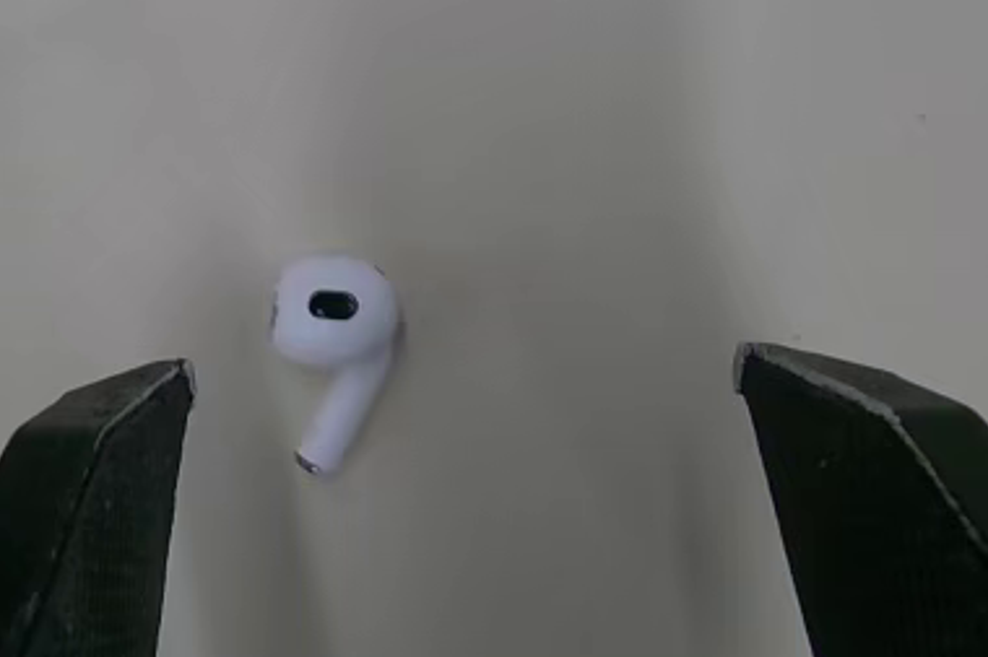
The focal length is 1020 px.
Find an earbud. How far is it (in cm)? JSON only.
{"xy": [336, 320], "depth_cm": 13.7}
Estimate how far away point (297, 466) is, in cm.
14.2
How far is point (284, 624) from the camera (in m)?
0.15
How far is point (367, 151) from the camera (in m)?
0.14
